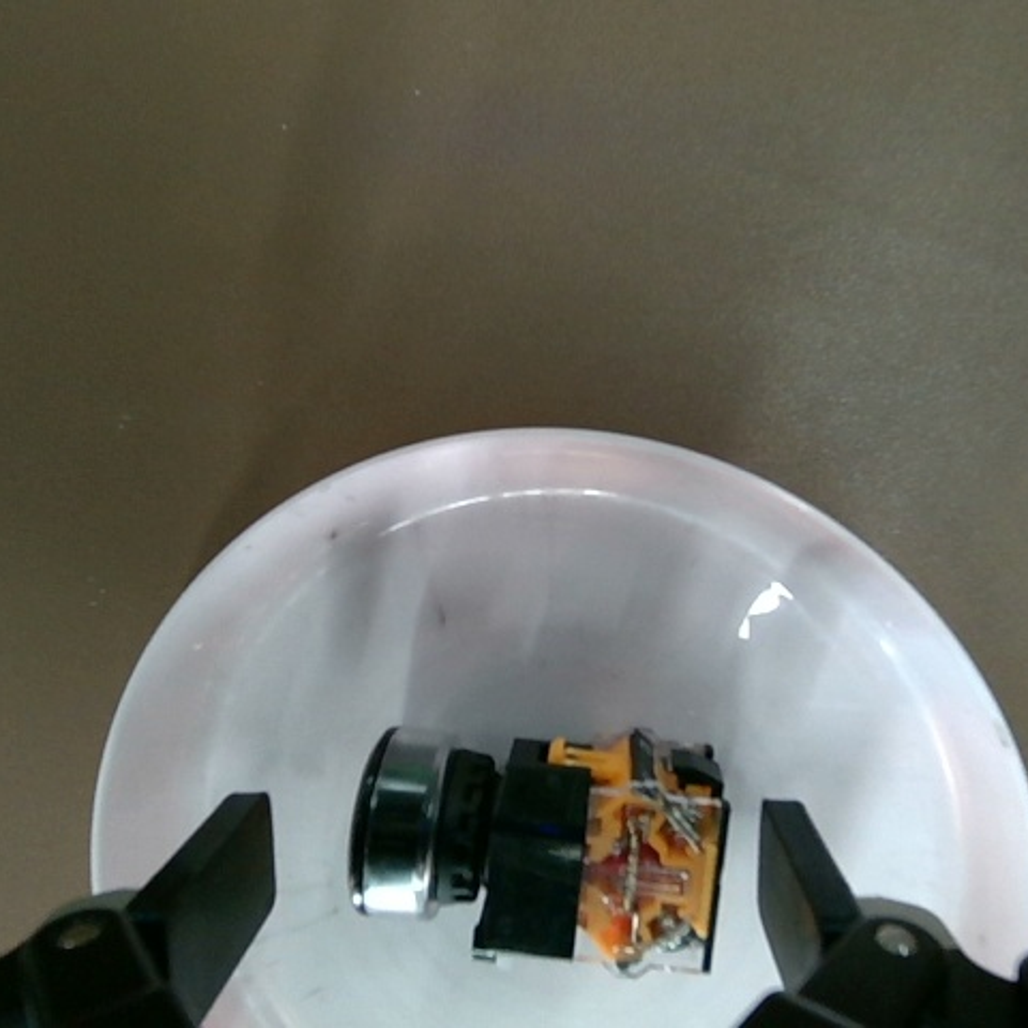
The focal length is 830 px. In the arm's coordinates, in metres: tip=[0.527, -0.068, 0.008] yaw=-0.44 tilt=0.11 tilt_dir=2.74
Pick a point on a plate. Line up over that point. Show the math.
Plate: at (491, 587)
Going straight down, the gripper lands at: (524, 818)
Offset right in the picture: about -0.007 m
Offset up in the picture: about 0.044 m
Picture right, in the arm's axes = (cos(yaw), sin(yaw)) = (cos(-0.44), sin(-0.44)) = (0.905, -0.426)
Picture up, in the arm's axes = (-sin(yaw), cos(yaw)) = (0.426, 0.905)
Move = offset right * picture right + offset up * picture up = -0.007 * (0.905, -0.426) + 0.044 * (0.426, 0.905) = (0.012, 0.043) m
Target = tip + move = (0.527, -0.068) + (0.012, 0.043) = (0.539, -0.025) m
Distance to move = sqrt(0.012^2 + 0.043^2) = 0.045 m
Already lined up (within 0.02 m)? 0.045 >= 0.02, so no
